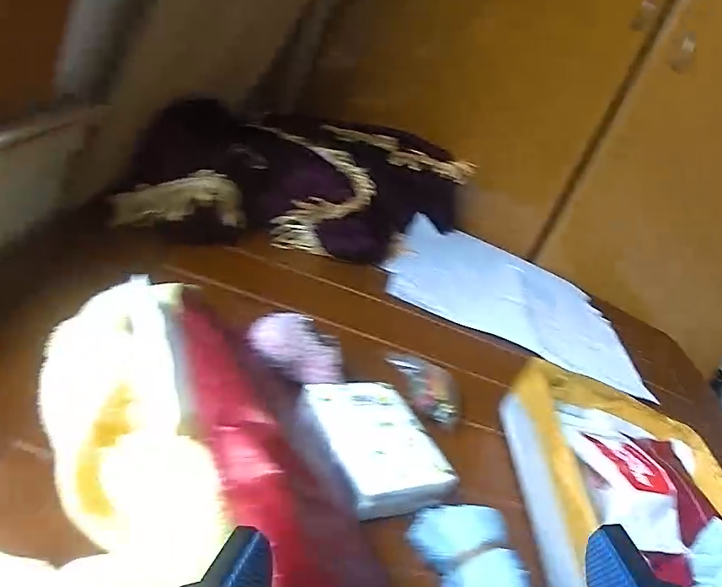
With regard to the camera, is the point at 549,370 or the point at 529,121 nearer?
the point at 549,370

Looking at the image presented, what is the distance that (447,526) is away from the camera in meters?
0.207

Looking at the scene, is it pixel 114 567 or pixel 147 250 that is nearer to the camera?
pixel 114 567

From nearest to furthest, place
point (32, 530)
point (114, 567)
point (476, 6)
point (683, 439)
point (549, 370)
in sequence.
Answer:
point (114, 567) → point (32, 530) → point (549, 370) → point (683, 439) → point (476, 6)

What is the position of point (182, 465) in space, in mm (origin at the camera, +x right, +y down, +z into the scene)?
(-65, 58, 171)

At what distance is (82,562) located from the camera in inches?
4.86

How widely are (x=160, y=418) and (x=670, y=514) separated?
276 millimetres

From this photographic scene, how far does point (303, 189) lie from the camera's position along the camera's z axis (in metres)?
0.468

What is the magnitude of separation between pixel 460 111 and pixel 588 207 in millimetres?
223

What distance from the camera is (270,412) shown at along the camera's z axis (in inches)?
7.92

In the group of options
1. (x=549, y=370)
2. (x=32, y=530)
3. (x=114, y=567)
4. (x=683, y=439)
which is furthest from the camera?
(x=683, y=439)

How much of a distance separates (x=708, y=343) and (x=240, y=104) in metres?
0.808

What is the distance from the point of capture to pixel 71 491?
15.0 centimetres

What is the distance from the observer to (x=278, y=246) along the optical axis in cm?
45.3

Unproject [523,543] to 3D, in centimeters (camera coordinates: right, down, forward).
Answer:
(8.6, 13.2, 24.4)

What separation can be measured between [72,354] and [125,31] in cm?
28.2

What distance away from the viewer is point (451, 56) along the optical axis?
0.626 m

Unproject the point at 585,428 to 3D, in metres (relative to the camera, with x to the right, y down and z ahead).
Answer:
(0.159, 0.092, 0.333)

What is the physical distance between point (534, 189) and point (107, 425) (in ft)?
2.126

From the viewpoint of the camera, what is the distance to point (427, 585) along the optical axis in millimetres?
202

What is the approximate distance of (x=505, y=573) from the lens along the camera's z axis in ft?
0.581

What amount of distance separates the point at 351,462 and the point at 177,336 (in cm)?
9.6
